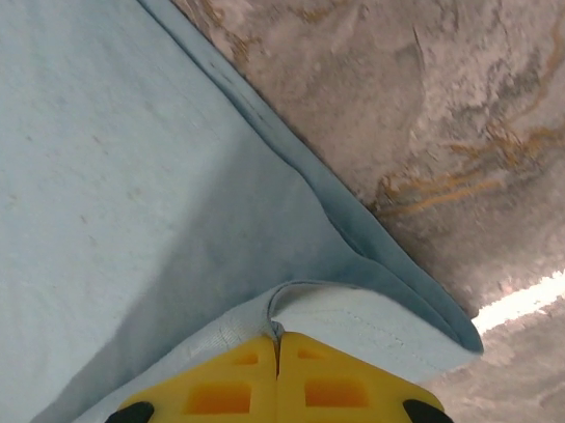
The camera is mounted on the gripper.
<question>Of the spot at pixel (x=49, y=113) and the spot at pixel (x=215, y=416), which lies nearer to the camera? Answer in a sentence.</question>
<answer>Of the spot at pixel (x=49, y=113) and the spot at pixel (x=215, y=416), the lower depth value goes to the spot at pixel (x=215, y=416).</answer>
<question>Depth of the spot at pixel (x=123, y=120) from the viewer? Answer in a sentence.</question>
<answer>The spot at pixel (x=123, y=120) sits 171 millimetres from the camera.</answer>
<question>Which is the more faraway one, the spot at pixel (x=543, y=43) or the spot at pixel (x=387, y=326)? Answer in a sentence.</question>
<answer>Checking the spot at pixel (x=543, y=43) against the spot at pixel (x=387, y=326), the farther from the camera turns out to be the spot at pixel (x=387, y=326).</answer>
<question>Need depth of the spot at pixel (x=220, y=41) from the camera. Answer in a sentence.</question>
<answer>The spot at pixel (x=220, y=41) is at a depth of 144 millimetres.</answer>
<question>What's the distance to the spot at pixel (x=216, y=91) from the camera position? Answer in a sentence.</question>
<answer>The distance from the camera to the spot at pixel (x=216, y=91) is 151 millimetres.</answer>
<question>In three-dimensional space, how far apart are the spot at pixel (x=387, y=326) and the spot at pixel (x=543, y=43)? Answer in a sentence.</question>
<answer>Measured point to point, the spot at pixel (x=387, y=326) and the spot at pixel (x=543, y=43) are 105 millimetres apart.</answer>
